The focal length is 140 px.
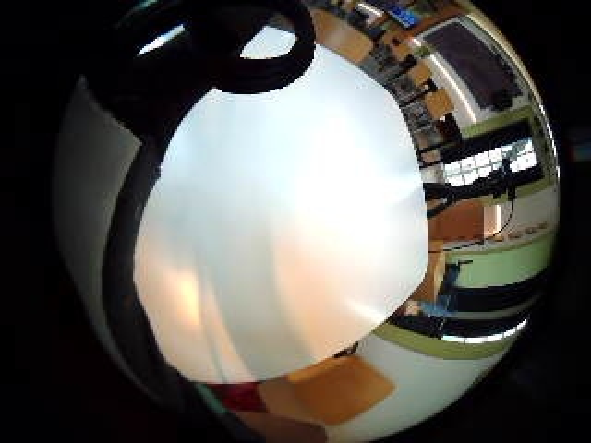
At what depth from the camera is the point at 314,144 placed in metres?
0.20

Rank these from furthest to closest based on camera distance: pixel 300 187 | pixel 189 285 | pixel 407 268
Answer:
pixel 407 268 > pixel 300 187 > pixel 189 285

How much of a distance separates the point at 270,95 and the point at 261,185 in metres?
0.15

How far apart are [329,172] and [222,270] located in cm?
19.1

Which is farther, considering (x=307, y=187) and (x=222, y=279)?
(x=307, y=187)

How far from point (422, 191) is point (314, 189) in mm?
452

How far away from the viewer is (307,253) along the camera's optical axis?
174mm

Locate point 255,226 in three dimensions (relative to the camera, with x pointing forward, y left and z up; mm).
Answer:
(151, 49, -15)

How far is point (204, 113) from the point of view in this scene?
13.2cm

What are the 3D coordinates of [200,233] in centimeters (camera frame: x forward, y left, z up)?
(12.4, 10.3, -2.1)

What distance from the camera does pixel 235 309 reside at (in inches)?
5.10

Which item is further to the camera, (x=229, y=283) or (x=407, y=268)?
(x=407, y=268)

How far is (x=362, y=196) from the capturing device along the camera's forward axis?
230 millimetres

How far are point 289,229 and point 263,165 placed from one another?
0.277 ft

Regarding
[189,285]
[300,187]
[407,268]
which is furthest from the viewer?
[407,268]

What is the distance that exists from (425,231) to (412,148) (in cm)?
30.9

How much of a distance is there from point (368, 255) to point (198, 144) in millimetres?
299

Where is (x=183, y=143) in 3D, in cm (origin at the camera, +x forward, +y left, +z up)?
(12.1, 13.7, 8.2)

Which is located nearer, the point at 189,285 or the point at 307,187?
the point at 189,285

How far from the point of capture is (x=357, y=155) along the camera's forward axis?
0.24 metres

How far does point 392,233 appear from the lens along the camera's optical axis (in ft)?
0.86

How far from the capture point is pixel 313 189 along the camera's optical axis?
7.37 inches

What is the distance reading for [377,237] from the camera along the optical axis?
0.24 m
